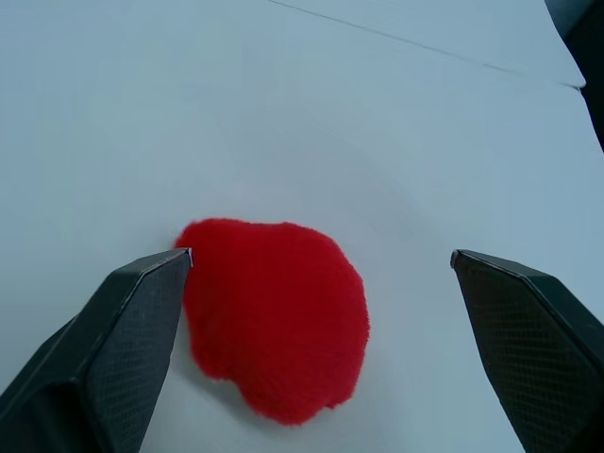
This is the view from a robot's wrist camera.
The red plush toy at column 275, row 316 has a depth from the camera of 112 millimeters.
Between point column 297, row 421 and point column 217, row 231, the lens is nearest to point column 297, row 421.
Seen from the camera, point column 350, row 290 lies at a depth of 124 millimeters.
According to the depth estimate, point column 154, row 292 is 75 millimeters from the camera.
